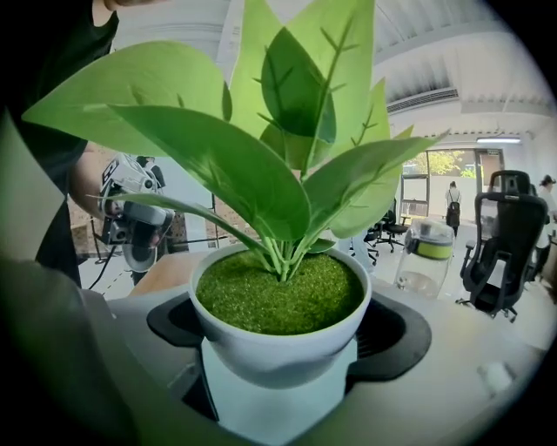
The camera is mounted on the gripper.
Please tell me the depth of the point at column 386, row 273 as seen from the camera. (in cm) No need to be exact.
137 centimetres.
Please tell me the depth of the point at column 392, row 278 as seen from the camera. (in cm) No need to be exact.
124 centimetres.
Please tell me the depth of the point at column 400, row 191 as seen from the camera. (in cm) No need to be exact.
343 centimetres.
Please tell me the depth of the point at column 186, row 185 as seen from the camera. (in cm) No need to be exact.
157 centimetres.
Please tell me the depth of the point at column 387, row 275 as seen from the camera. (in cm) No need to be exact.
131 centimetres.
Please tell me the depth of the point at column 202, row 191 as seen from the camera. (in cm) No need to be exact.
164 centimetres.
